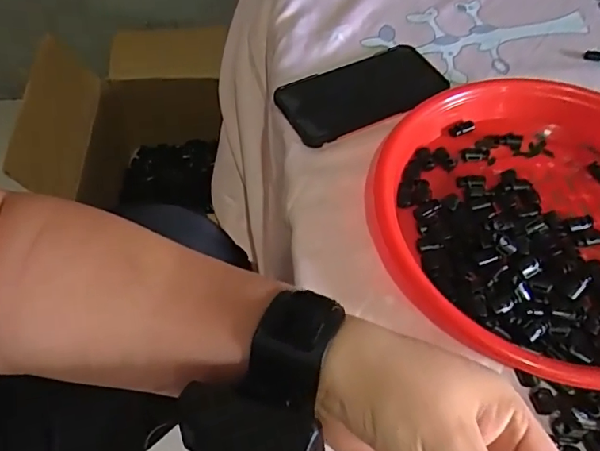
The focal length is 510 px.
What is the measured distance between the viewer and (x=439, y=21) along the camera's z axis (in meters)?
0.52

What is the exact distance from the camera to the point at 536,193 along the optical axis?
39.3 centimetres

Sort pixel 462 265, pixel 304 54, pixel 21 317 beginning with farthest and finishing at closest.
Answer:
pixel 304 54 > pixel 462 265 > pixel 21 317

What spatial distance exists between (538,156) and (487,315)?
162 mm

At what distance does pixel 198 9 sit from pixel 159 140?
0.940ft

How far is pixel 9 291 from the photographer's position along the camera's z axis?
0.25 m

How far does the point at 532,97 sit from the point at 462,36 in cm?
12.3

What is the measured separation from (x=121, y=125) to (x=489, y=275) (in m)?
0.81

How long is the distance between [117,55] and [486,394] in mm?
957

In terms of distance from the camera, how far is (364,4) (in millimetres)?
527

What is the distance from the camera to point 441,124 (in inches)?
16.91

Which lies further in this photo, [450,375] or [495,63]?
[495,63]

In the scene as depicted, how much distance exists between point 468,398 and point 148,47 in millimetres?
925

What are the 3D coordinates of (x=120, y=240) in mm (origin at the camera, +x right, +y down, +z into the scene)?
(-98, 8, 279)

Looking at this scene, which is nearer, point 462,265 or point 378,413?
point 378,413

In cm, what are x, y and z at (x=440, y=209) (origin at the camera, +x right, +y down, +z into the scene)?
(10.5, -1.2, 38.3)

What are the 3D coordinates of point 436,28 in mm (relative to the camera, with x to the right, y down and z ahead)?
(137, -198, 516)

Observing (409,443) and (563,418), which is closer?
(409,443)

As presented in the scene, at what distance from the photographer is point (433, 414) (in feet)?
0.69

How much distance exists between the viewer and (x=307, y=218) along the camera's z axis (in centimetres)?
39.9

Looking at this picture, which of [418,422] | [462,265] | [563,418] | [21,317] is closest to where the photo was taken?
[418,422]

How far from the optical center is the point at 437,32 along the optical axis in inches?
20.21

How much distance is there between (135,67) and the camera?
1007mm
